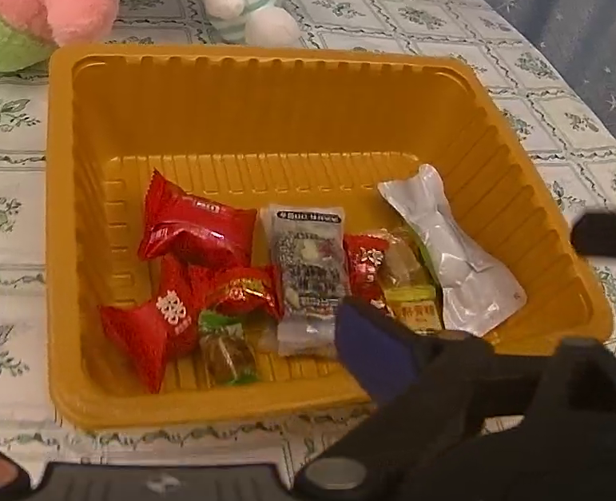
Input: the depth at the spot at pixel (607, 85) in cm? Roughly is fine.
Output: 86 cm
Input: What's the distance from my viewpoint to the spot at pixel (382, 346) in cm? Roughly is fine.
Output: 12 cm
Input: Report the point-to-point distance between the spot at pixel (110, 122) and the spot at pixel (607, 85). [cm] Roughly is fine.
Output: 84 cm
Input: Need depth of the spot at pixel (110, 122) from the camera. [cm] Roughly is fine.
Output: 32 cm
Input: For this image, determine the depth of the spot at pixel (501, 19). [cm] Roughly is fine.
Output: 65 cm
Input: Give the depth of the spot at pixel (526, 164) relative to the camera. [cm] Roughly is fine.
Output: 34 cm
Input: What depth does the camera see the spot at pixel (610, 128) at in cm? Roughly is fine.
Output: 91 cm
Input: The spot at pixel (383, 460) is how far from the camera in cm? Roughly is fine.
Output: 7 cm
